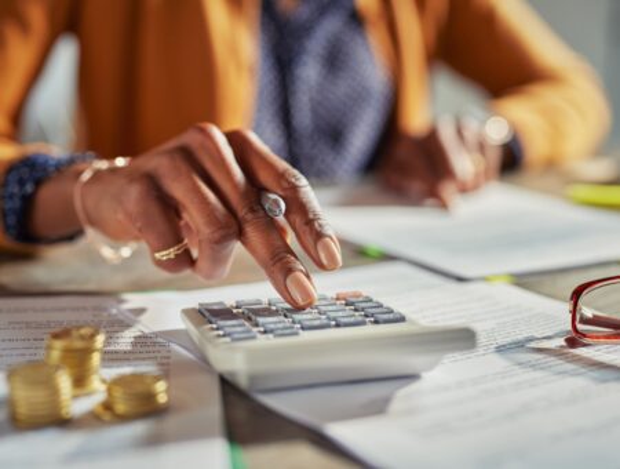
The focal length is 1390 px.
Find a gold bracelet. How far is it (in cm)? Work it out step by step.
Position in the image: (91, 232)
Edges: (93, 160), (110, 264)
Apparent span = √((110 - 93)² + (264 - 160)²) = 105 px
Physical span ≈ 6.1 cm
Distance from the camera = focal length × physical span / apparent span = 1390 × 6.1 / 105 = 80.8 cm
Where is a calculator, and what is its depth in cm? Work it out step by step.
Position in the image: (317, 341)
Edges: (190, 335), (474, 344)
Apparent span = √((474 - 190)² + (344 - 335)²) = 284 px
Physical span ≈ 11.8 cm
Distance from the camera = focal length × physical span / apparent span = 1390 × 11.8 / 284 = 57.8 cm
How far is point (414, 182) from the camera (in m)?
1.012
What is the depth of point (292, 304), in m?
0.625
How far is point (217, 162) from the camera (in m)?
0.701
